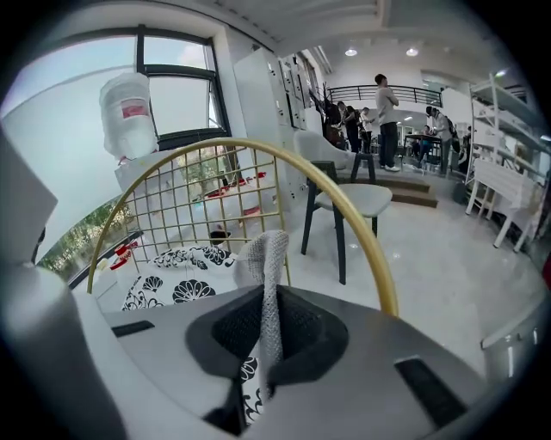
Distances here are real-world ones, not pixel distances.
need distance pixel 377,257 to pixel 151,250
Answer: It's about 86.1 centimeters.
For pixel 380,240 and pixel 151,250, whose distance to the camera is larger?
Answer: Pixel 380,240 sits farther back.
200 centimeters — is pixel 233,230 closer than that to the camera? Reply YES or NO.
Answer: YES.
I'd like the distance from the camera to pixel 321,129.
Answer: Somewhere near 191.4 centimeters.
Let me know the depth of pixel 292,247.
Answer: Somewhere near 103.9 centimeters.
Give me the depth of pixel 293,180.
Answer: 146.6 centimeters, roughly.
What is the depth value of pixel 377,257?
Answer: That's 8.0 centimeters.
